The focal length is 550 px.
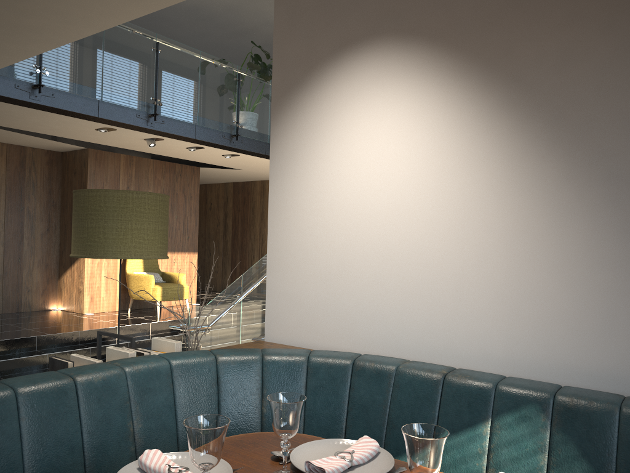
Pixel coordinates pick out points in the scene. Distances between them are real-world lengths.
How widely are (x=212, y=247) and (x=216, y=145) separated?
5763 mm

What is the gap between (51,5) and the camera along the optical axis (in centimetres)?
345

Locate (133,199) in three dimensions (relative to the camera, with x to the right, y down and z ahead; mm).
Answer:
(-789, -191, 2369)

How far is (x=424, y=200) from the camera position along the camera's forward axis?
2.04 metres

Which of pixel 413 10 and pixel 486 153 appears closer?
pixel 486 153

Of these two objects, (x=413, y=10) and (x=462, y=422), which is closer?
(x=462, y=422)

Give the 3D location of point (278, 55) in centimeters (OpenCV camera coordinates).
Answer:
(-17, -86, 248)

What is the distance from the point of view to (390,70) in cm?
214

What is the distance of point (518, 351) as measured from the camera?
1825 millimetres

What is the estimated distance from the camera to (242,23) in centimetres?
1131

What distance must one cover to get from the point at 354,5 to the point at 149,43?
5519mm

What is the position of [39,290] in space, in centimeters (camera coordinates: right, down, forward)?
(-459, 77, 907)

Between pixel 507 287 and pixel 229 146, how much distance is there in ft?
22.6

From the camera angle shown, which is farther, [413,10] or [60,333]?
[60,333]

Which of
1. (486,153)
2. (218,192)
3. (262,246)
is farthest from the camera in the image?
(218,192)

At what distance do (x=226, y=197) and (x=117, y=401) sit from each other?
1189 centimetres

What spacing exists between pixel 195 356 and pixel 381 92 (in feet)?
4.05

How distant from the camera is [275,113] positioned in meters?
2.49

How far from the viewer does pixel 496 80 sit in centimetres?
189

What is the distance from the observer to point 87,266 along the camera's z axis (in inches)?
350

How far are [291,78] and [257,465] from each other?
5.47ft

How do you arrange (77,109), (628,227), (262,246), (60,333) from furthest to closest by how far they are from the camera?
1. (262,246)
2. (60,333)
3. (77,109)
4. (628,227)

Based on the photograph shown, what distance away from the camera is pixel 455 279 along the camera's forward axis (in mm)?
1961
